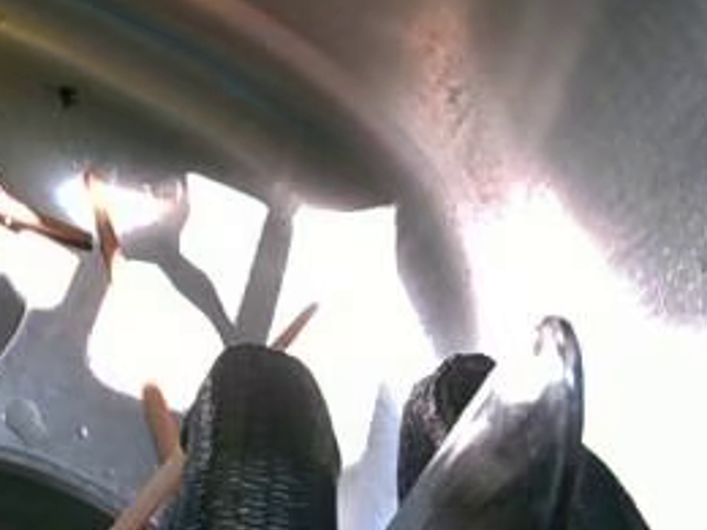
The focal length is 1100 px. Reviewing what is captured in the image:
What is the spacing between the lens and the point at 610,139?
0.318m

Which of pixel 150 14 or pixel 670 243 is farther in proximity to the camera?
pixel 150 14

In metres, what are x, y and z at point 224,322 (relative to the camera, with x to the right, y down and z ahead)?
(-0.042, 0.019, 0.360)

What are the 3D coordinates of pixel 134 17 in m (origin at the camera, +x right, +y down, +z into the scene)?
(-0.078, -0.089, 0.394)

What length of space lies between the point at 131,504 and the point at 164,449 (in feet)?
0.107

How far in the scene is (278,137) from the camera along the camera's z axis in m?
0.392

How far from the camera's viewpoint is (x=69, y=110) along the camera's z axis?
15.24 inches

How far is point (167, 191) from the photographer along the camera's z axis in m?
0.382

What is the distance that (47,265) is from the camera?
0.349m

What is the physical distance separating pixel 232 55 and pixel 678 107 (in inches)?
6.45

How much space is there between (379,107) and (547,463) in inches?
12.59

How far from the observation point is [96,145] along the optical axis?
1.257 ft

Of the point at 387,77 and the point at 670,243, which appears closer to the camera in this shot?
the point at 670,243

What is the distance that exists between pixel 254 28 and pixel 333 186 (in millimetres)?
63

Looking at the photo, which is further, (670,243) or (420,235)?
(420,235)

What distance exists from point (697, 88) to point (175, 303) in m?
0.170

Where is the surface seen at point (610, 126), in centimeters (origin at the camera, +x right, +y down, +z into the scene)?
(7.2, -3.9, 31.8)

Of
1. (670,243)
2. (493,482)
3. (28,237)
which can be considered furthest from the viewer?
(28,237)

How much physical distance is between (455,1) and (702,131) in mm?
100

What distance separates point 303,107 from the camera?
15.43 inches

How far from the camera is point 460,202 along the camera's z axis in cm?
37.0

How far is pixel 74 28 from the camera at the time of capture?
0.392 meters

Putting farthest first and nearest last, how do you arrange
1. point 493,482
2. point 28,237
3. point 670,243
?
point 28,237, point 670,243, point 493,482
